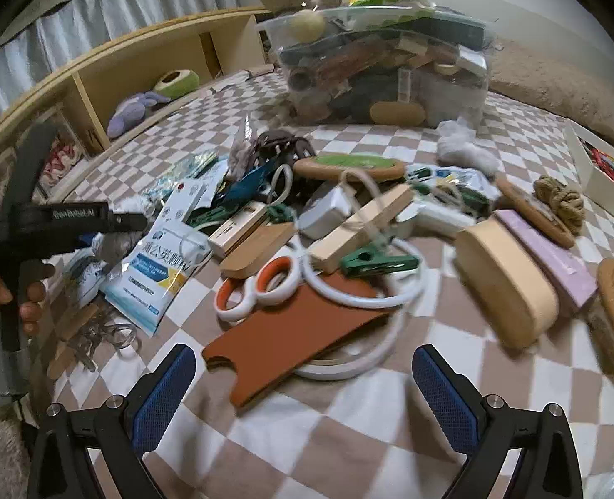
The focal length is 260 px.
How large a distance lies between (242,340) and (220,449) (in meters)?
0.06

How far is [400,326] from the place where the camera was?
0.13 meters

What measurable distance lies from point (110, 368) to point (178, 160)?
33.3 centimetres

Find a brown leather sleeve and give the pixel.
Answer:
(290,340)

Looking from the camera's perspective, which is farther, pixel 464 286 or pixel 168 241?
pixel 168 241

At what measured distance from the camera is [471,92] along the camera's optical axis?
27.8cm

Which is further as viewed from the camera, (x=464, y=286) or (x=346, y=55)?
(x=346, y=55)

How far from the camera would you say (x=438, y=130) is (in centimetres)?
25.1

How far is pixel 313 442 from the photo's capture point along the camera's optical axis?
10.0cm

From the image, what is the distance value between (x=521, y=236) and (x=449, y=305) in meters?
0.07

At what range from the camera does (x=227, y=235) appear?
194 millimetres

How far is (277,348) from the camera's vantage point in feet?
0.41

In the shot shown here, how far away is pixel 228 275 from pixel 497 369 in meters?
0.19

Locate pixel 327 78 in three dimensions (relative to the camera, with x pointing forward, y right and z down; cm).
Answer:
(33.9, 3.3, -26.9)

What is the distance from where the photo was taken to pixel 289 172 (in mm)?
184

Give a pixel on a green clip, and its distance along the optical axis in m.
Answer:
[378, 263], 0.148 m

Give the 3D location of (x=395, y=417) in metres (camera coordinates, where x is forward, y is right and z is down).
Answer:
(0.103, 0.045, 0.082)

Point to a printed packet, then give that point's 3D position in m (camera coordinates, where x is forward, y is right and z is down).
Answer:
(161, 265), at (0.188, -0.120, 0.011)

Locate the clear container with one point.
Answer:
(386, 65)

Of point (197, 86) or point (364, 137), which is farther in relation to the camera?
point (197, 86)

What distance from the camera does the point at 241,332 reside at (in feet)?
0.45
